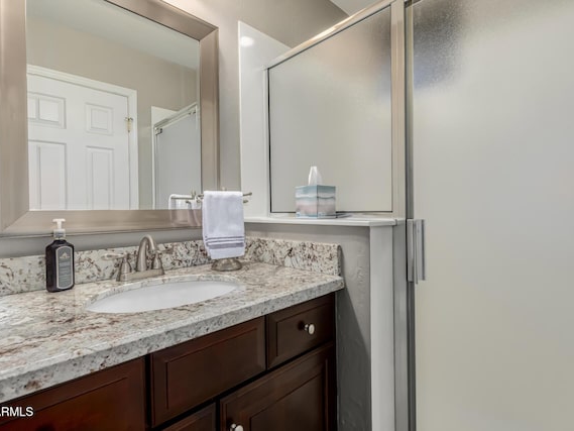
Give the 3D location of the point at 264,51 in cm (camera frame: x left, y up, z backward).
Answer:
(11, 82, -156)

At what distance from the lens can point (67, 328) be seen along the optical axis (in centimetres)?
60

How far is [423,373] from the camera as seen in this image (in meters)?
1.10

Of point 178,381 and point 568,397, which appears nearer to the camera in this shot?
point 178,381

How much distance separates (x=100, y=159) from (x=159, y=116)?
0.28 meters

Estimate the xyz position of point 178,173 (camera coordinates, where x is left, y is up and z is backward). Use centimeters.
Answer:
(44, 17, -124)

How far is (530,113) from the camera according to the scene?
2.91ft

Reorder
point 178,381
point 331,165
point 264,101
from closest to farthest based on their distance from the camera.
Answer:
point 178,381, point 331,165, point 264,101

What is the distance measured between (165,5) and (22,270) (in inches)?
41.3

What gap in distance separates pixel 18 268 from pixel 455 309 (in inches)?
53.1

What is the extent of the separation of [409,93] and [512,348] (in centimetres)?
89

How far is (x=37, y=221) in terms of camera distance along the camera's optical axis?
0.90 metres

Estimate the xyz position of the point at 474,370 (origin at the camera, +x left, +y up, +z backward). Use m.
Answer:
(-0.62, -0.52, -1.03)

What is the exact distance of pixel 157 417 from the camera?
0.60m

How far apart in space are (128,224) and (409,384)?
114cm

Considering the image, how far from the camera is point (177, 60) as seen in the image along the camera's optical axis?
124 centimetres

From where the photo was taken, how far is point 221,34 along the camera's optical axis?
137cm

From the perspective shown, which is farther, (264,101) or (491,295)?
(264,101)

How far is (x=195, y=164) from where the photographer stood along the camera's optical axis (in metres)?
1.29

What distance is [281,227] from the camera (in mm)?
1235

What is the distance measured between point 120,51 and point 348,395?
140 centimetres

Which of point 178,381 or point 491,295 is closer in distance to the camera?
point 178,381

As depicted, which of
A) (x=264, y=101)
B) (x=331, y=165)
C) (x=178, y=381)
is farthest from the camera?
(x=264, y=101)
